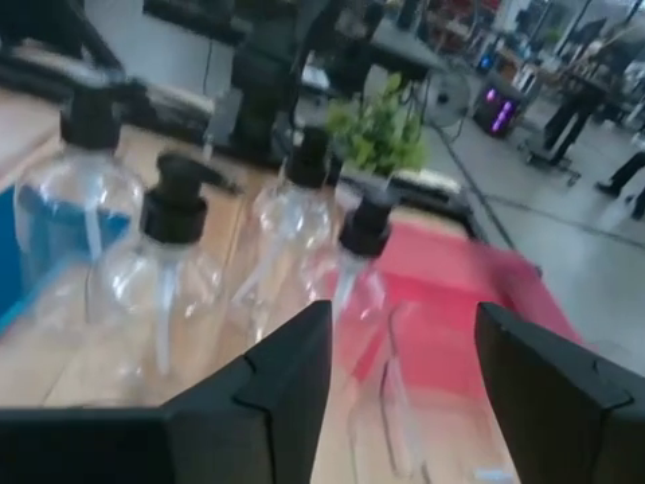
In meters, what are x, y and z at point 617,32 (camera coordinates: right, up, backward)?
(3.075, 2.182, -4.252)

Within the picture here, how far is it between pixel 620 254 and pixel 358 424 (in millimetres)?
3922

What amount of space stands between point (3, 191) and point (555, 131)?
532.1 cm

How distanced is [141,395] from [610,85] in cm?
554.9

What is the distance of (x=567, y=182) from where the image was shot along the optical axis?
181.05 inches

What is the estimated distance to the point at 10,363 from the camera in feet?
1.023

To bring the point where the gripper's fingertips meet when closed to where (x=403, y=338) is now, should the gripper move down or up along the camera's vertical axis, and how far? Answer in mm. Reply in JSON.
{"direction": "down", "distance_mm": 61}

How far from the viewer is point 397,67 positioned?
1.110m

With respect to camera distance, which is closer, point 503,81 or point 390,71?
point 390,71

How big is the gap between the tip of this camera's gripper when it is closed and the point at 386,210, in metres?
0.153

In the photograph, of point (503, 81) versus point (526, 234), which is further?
point (503, 81)

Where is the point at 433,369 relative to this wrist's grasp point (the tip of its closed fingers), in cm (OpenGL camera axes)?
(7.9, -9.5, -27.5)

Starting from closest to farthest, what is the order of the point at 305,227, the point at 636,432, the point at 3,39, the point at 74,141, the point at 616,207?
the point at 636,432 → the point at 74,141 → the point at 305,227 → the point at 3,39 → the point at 616,207

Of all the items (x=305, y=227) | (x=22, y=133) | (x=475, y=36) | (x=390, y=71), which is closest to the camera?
(x=305, y=227)

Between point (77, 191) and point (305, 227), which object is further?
point (305, 227)

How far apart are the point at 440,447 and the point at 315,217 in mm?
219

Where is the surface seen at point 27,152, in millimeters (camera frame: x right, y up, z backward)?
(-315, 96, -496)

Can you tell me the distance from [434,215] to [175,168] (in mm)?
573

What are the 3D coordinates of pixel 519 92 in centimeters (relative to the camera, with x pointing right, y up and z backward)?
(227.8, 173.1, -484.0)

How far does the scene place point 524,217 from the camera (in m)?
3.424

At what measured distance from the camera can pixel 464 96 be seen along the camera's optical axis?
4.386m

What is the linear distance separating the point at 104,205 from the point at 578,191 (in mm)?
5107

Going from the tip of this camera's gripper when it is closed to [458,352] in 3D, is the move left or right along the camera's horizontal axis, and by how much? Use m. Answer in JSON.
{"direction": "right", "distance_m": 0.099}

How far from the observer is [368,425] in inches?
14.03

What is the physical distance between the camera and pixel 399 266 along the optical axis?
540 mm

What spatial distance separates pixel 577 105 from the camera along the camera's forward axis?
4.524 metres

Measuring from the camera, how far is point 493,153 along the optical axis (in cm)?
447.1
